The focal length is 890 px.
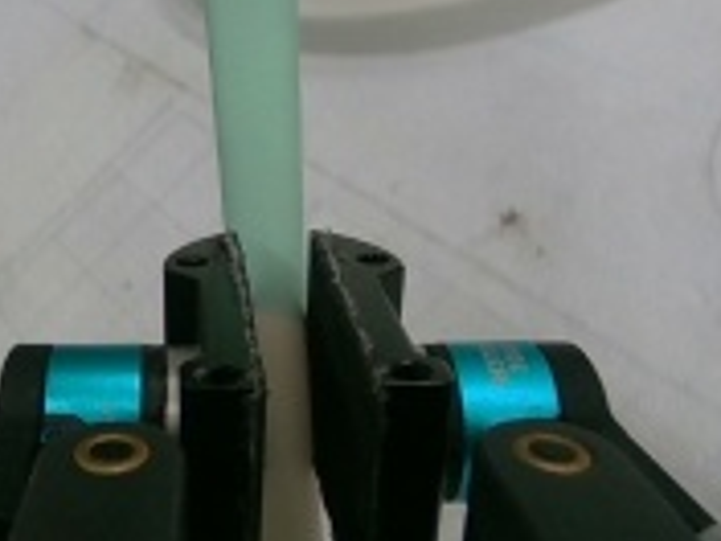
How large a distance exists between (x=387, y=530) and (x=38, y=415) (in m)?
0.032

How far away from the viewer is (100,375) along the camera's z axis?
0.263ft

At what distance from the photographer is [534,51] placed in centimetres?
20.2

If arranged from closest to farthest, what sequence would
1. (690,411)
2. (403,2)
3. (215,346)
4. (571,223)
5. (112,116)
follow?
(215,346) → (690,411) → (571,223) → (403,2) → (112,116)

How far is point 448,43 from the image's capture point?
0.213m

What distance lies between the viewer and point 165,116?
0.237m

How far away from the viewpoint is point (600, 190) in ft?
0.580

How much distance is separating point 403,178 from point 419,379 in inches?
4.70

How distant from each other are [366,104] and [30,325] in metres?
0.098

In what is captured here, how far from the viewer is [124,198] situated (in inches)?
8.83

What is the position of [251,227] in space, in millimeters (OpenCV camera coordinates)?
(-14, -5, 109)

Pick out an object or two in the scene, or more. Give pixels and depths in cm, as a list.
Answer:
- green handle (247, 34): 11.2 cm

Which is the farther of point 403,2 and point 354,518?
point 403,2

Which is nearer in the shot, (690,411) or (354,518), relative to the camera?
(354,518)

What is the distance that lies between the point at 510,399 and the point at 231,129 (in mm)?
51

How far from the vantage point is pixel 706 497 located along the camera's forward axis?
0.141 m

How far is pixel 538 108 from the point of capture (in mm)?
193

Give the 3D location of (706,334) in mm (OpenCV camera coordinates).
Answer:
(54, 10, 155)
